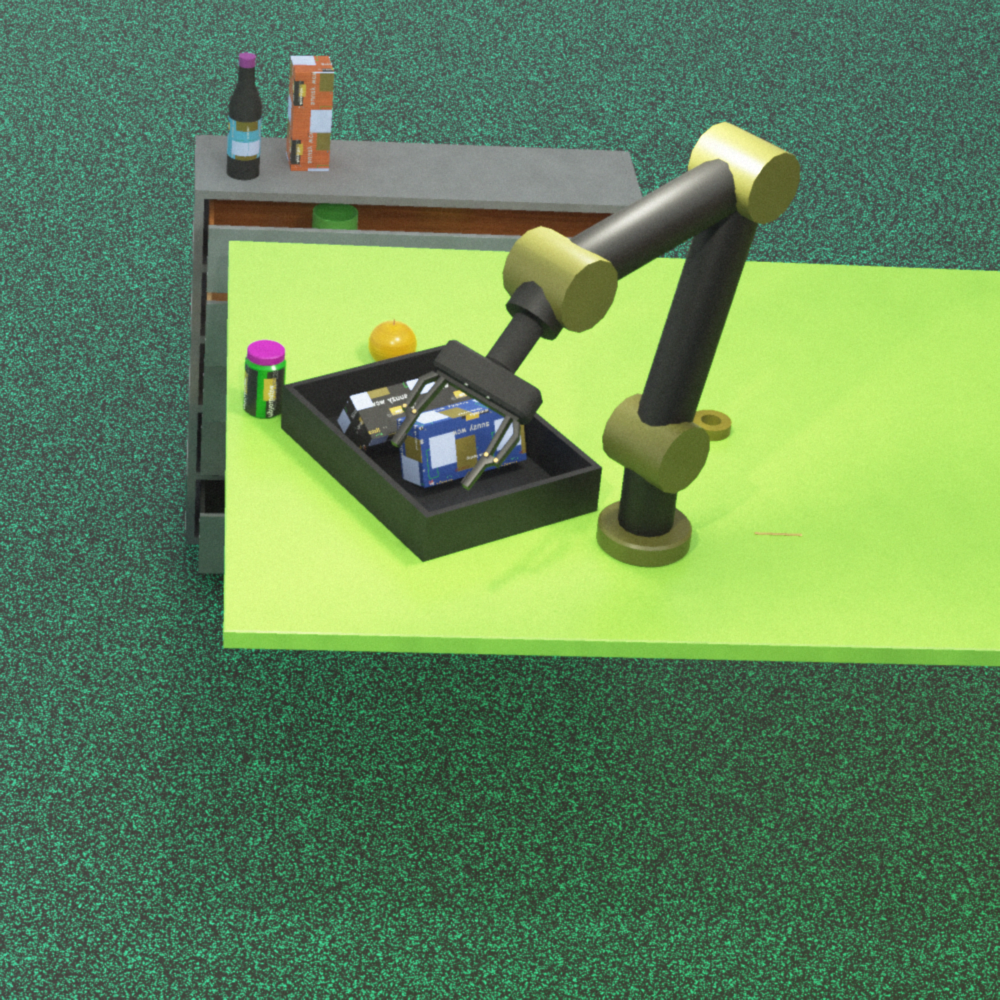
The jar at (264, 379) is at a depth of 14 feet.
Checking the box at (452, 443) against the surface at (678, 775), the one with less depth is the box at (452, 443).
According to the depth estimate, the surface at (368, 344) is 14 feet from the camera.
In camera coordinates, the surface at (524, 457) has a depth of 13 feet.
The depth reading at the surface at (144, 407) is 19 feet.
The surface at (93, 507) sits 18 feet from the camera.
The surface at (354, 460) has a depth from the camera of 13 feet.
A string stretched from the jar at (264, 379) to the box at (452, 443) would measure 1 foot.
